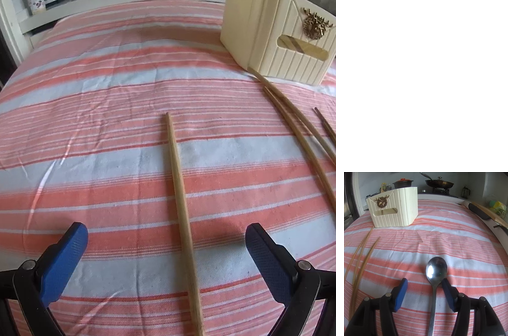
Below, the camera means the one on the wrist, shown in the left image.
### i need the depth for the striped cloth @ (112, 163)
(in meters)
0.14

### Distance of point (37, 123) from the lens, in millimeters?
158

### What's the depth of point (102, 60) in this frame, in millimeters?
209

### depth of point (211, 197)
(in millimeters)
123

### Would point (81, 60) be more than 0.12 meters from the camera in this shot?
yes

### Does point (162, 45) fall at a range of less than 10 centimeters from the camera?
no

